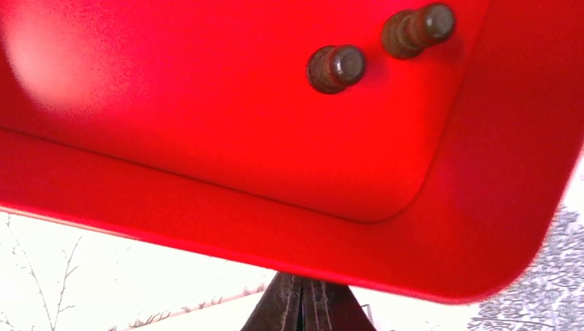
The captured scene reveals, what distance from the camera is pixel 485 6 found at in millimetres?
123

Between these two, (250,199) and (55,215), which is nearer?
(55,215)

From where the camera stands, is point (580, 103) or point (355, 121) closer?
point (580, 103)

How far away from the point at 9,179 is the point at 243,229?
5.2 centimetres

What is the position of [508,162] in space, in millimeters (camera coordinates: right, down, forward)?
(62, -1, 96)

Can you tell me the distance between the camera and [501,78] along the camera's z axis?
0.107 meters

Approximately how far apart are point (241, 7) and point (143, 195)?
0.067 meters

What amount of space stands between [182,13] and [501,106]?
0.346ft

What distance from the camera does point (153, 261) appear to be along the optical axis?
4.94 inches

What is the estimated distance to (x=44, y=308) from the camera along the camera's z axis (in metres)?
0.123

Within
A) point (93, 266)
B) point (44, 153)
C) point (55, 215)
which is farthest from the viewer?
point (93, 266)

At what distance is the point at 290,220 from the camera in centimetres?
10.5

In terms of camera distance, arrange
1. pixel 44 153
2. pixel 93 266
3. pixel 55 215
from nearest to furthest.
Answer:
pixel 55 215, pixel 44 153, pixel 93 266

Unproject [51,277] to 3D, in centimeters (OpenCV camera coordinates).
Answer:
(-8.3, 3.9, 12.1)

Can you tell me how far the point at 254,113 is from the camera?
119mm

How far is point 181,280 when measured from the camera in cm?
12.8

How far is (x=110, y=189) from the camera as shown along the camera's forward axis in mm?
87

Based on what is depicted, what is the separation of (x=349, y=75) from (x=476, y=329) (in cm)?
13.4

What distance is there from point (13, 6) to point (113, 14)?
2.8 centimetres

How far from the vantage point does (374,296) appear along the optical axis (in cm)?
14.1

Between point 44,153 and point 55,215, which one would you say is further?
point 44,153

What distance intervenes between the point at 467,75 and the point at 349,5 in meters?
0.051

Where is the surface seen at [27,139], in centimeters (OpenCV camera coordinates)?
(-8.0, -0.8, 10.5)
